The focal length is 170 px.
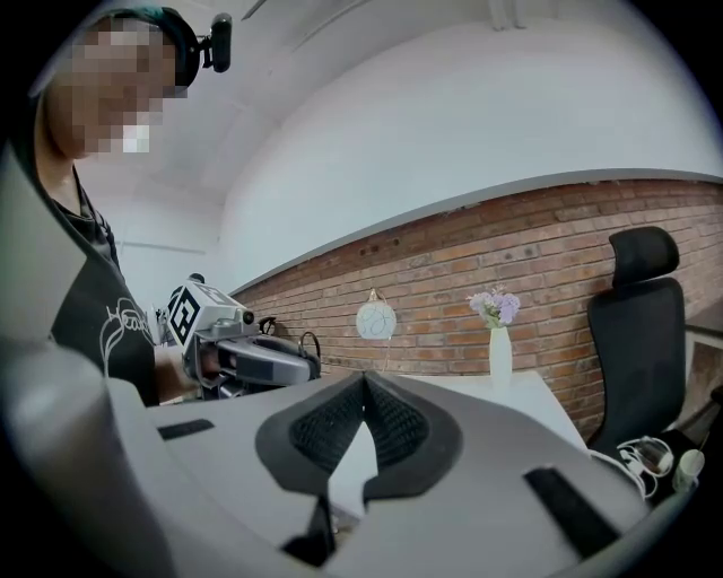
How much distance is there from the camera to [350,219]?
2.516 ft

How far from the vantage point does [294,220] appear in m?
1.011

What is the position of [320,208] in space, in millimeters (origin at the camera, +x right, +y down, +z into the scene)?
(-240, -444, 880)

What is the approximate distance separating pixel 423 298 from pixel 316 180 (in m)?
0.903

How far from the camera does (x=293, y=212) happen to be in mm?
1023

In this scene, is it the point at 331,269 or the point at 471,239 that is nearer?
the point at 471,239

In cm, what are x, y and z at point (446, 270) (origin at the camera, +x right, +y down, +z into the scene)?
(34.9, -7.5, 67.3)

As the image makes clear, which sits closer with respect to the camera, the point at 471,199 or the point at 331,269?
the point at 471,199

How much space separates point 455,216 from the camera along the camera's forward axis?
0.649 meters

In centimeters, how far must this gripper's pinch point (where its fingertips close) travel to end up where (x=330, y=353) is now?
98.8

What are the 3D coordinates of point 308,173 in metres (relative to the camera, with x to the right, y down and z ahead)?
(-0.353, -0.746, 0.956)

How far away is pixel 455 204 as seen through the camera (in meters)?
0.585

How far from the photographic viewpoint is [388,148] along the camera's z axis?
0.662 metres

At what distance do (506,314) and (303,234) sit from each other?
102.4cm

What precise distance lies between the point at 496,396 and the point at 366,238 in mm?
876

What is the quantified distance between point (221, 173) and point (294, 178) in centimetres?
193.0

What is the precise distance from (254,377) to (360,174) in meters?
0.885

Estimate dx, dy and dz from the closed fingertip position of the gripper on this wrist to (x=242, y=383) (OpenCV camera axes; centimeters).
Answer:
(-13.0, 5.5, 4.8)

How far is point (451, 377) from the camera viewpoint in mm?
623

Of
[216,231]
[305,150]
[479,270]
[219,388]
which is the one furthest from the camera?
[216,231]

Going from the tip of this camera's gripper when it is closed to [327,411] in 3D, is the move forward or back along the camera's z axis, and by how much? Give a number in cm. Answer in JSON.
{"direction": "back", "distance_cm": 3.8}

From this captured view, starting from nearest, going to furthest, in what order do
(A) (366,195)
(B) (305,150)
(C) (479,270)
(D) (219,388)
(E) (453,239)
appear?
1. (D) (219,388)
2. (C) (479,270)
3. (E) (453,239)
4. (A) (366,195)
5. (B) (305,150)

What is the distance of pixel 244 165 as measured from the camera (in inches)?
69.82

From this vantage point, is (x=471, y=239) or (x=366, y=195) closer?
(x=471, y=239)

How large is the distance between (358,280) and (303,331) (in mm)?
581

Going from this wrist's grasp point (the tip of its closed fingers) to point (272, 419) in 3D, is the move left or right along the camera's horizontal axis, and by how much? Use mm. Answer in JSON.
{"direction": "left", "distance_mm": 25}

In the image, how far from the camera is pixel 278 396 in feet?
0.223
